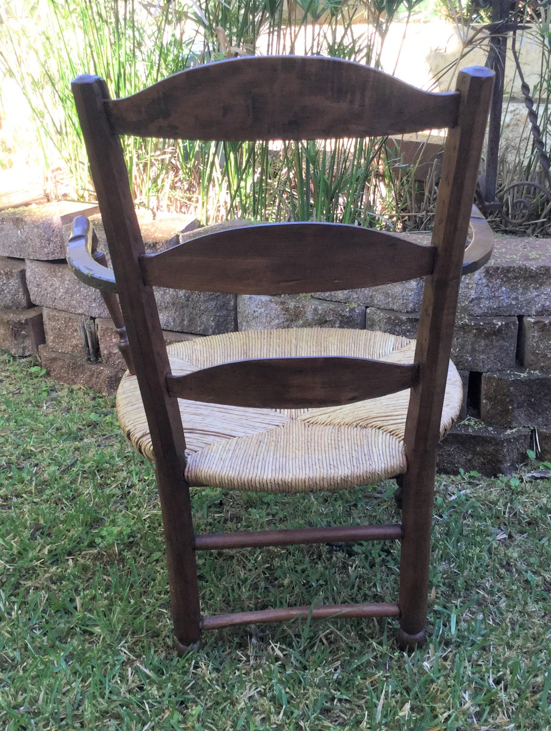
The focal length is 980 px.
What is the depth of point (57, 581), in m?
1.981
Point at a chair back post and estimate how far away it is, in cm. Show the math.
Location: (439, 338)
Edges: (404, 628), (474, 66)
Apparent size = sqrt((474 - 404)^2 + (628 - 66)^2) = 566 px
Physical size: about 83.3 cm
Depth = focal length * physical size / apparent size = 980 * 83.3 / 566 = 144.2 cm
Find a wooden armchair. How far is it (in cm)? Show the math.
Location: (287, 372)
Edges: (274, 56), (300, 613)
Apparent size = sqrt((300 - 274)^2 + (613 - 56)^2) = 558 px
Physical size: about 82.9 cm
Depth = focal length * physical size / apparent size = 980 * 82.9 / 558 = 145.6 cm
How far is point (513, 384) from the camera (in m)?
2.297
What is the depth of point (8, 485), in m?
2.338
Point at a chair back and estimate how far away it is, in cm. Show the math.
Location: (285, 243)
Edges: (81, 77), (446, 369)
Apparent size = sqrt((446 - 81)^2 + (369 - 77)^2) = 467 px
Physical size: about 63.8 cm
Depth = focal length * physical size / apparent size = 980 * 63.8 / 467 = 133.9 cm
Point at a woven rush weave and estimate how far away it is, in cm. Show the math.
Location: (286, 430)
Edges: (120, 421), (459, 409)
Apparent size = sqrt((459 - 120)^2 + (421 - 409)^2) = 339 px
Physical size: about 58.1 cm
Depth = focal length * physical size / apparent size = 980 * 58.1 / 339 = 168.0 cm
